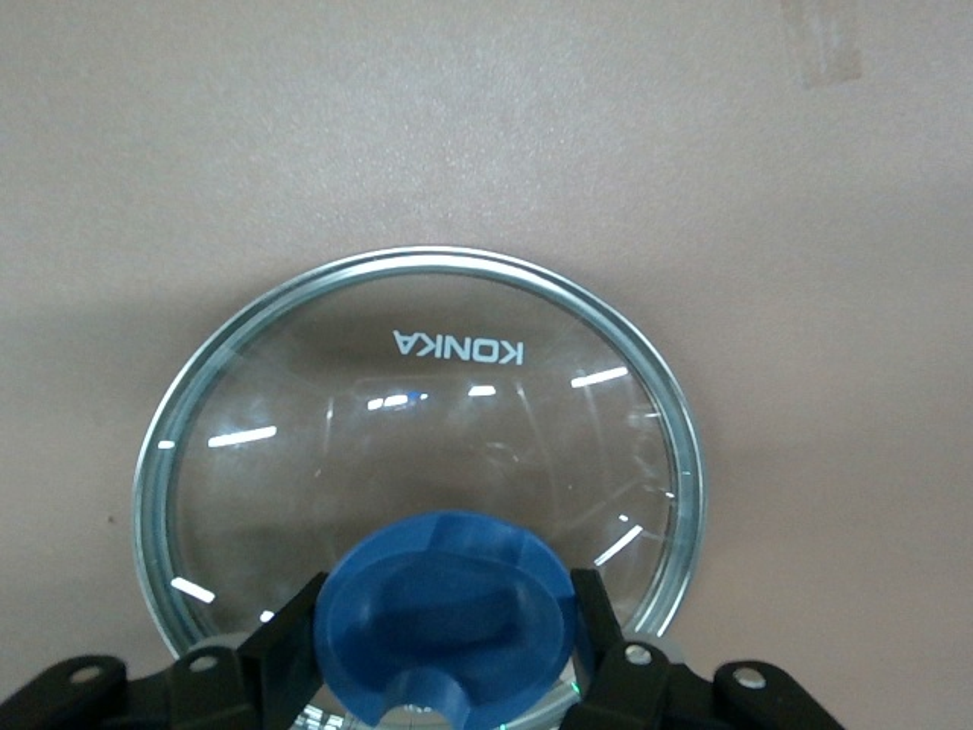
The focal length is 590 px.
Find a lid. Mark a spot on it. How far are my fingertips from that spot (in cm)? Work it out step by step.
Where the fingertips would meet: at (454, 594), depth ≈ 16.4 cm
Lid: at (400, 384), depth ≈ 17.7 cm
Forward = object depth - fingertip depth = 17.7 - 16.4 = 1.3 cm
Right of the fingertips ≈ -1.7 cm
Down from the fingertips ≈ -5.9 cm
Total distance = √(forward² + right² + down²) = √(1.3² + (-1.7)² + (-5.9)²) = 6.3 cm
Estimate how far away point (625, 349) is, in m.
0.179
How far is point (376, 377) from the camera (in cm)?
17.5
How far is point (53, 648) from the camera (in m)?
0.180
